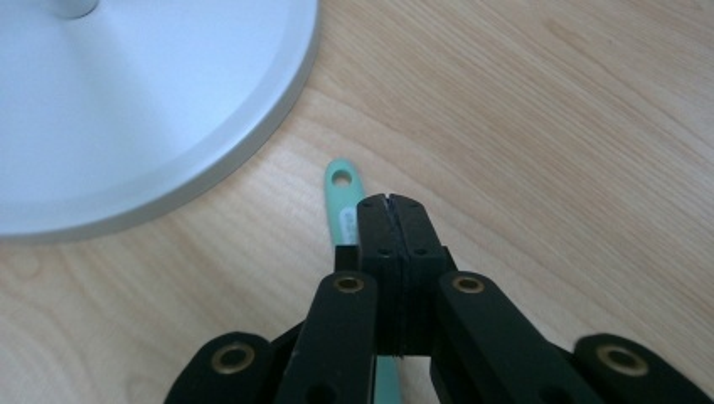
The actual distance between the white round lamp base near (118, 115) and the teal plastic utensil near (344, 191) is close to 9.3 cm.
